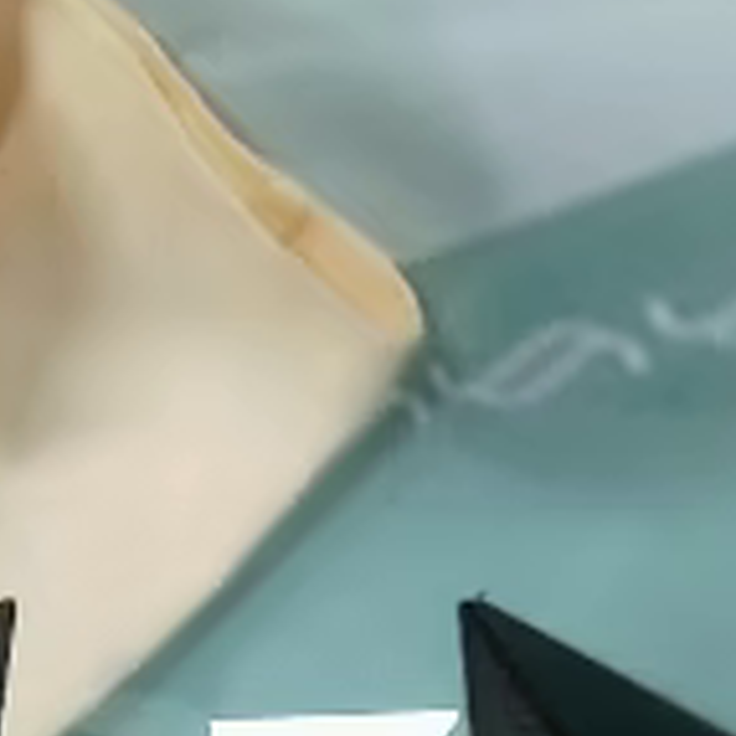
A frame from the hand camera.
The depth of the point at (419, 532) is 21.3cm.
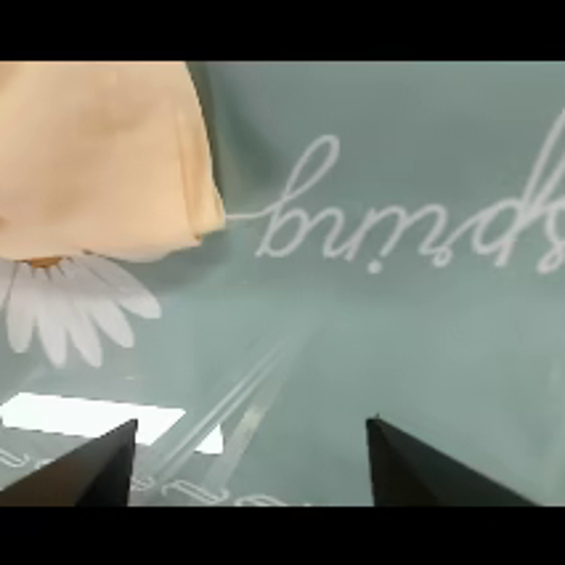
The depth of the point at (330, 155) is 19.1cm.
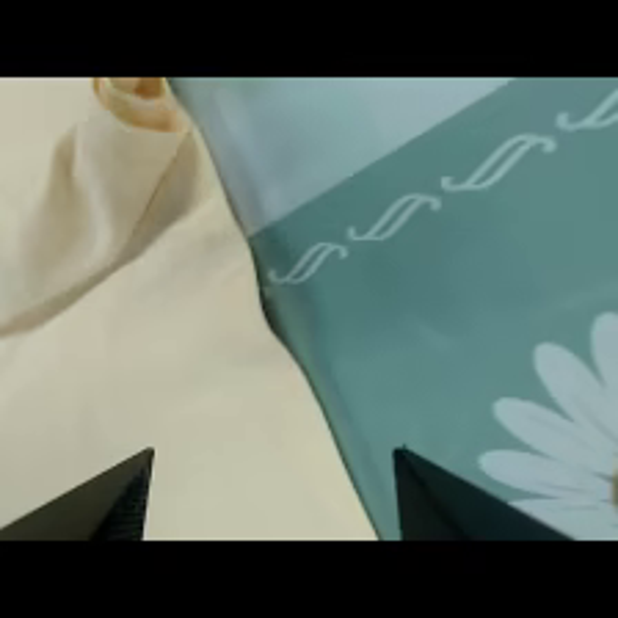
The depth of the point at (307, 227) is 23.6cm.
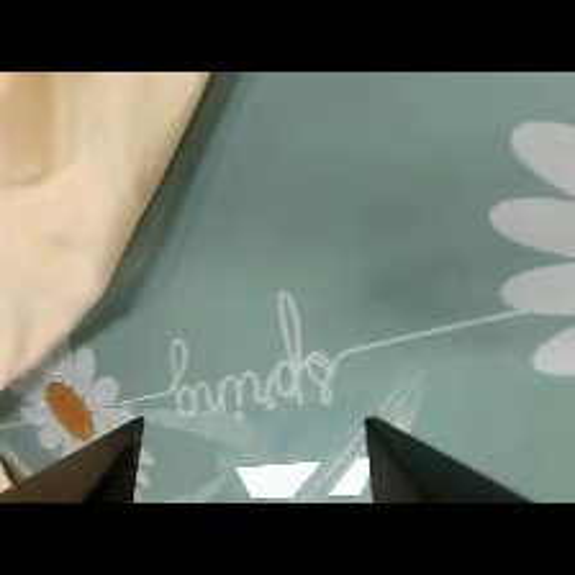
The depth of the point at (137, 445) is 18.5cm.
